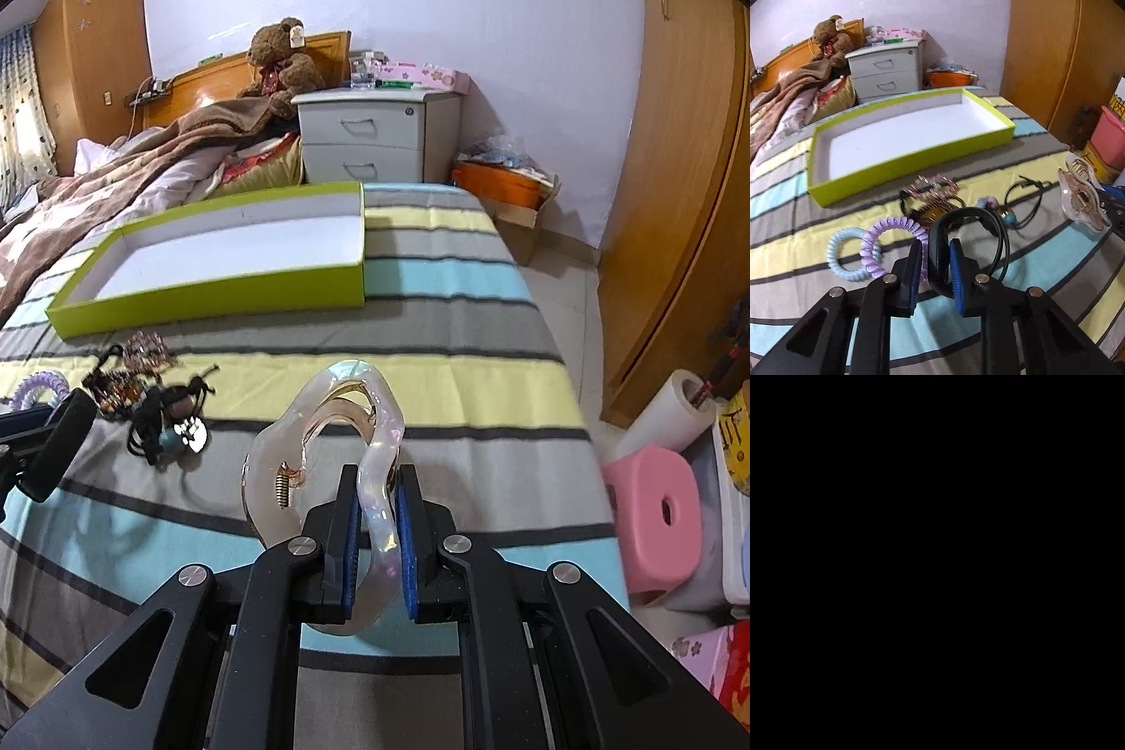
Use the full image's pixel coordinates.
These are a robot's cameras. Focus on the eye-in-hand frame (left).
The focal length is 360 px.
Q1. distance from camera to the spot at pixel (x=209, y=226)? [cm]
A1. 31.2 cm

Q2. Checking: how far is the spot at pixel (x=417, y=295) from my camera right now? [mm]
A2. 231 mm

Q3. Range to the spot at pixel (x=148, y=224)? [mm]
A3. 300 mm

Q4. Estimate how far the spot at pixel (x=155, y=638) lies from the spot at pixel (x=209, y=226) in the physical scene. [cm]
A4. 35.8 cm

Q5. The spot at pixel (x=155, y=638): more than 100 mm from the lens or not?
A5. no

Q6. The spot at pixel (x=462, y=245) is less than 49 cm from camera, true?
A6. yes

